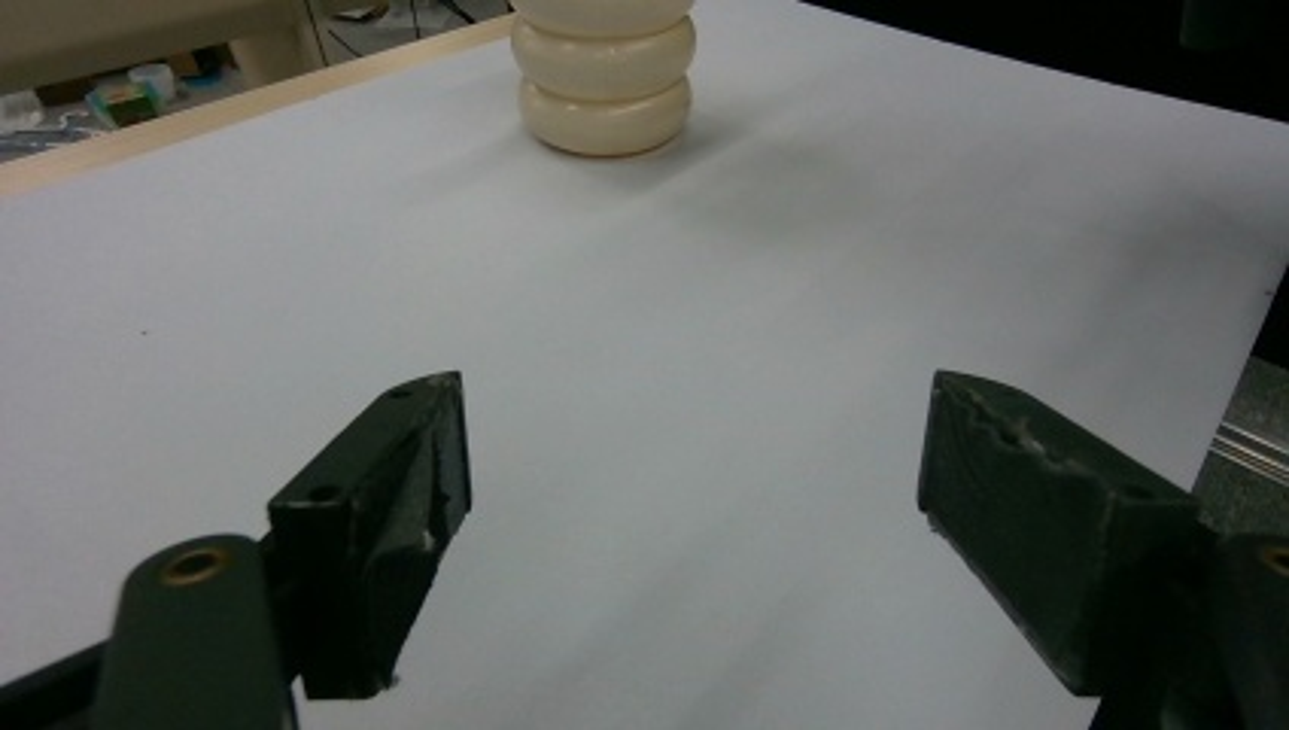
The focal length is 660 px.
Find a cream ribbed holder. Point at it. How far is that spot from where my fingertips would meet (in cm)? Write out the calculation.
Where the fingertips would meet: at (700, 408), depth ≈ 11.4 cm
Cream ribbed holder: at (603, 50), depth ≈ 33.2 cm
Forward = object depth − fingertip depth = 33.2 − 11.4 = 21.8 cm
Right of the fingertips ≈ -3.0 cm
Down from the fingertips ≈ -16.7 cm
Total distance = √(forward² + right² + down²) = √(21.8² + (-3.0)² + (-16.7)²) = 27.6 cm
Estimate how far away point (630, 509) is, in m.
0.218
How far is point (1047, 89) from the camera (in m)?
0.454
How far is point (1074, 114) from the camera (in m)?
0.426
